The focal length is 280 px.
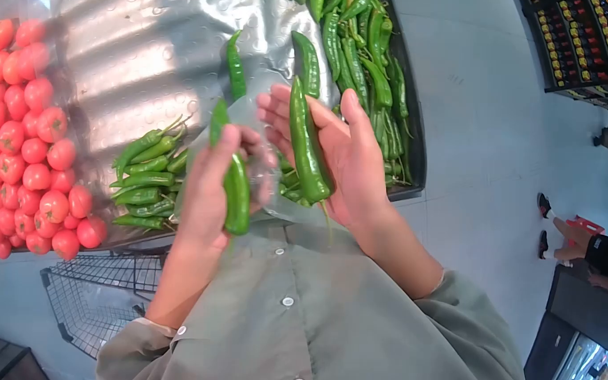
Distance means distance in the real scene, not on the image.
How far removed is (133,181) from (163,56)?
25.3 cm

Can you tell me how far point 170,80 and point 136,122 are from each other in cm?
11.0

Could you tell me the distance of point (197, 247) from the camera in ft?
0.816

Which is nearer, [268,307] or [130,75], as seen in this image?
[268,307]

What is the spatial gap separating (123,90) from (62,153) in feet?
0.573

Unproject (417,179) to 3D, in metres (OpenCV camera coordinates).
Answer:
(0.253, -0.025, 0.573)

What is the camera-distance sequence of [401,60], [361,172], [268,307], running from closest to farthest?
1. [361,172]
2. [268,307]
3. [401,60]

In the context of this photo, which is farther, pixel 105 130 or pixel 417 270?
pixel 105 130

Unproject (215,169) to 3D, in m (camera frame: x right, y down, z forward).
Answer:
(-0.076, -0.018, 0.229)

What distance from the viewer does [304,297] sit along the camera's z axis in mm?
278

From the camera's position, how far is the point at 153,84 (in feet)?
1.354

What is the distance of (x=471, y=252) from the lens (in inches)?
63.65

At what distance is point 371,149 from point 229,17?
0.343 meters

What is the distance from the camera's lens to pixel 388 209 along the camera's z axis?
26.3cm

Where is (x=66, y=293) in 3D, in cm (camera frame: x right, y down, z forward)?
(-104.4, 45.7, 80.0)

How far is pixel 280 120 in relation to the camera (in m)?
0.284

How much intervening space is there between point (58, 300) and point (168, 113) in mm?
1052

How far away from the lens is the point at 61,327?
0.716 m

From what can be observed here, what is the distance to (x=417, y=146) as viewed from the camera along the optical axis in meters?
0.558

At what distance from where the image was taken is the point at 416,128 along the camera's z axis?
0.548 m

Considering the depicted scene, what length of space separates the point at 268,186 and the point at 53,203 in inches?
18.45

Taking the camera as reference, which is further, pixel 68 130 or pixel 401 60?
pixel 401 60

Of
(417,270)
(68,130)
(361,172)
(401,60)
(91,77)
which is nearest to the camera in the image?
(361,172)
